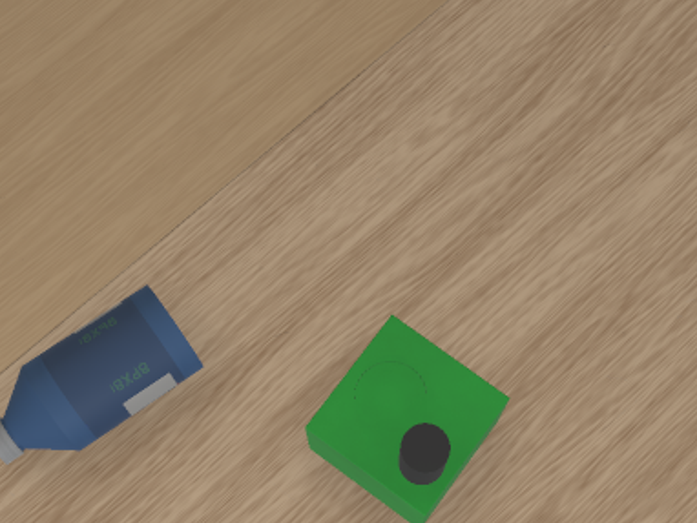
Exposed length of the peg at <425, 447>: 5 centimetres
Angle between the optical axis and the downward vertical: 19°
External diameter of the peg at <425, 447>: 3 centimetres
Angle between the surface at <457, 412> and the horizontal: 0°
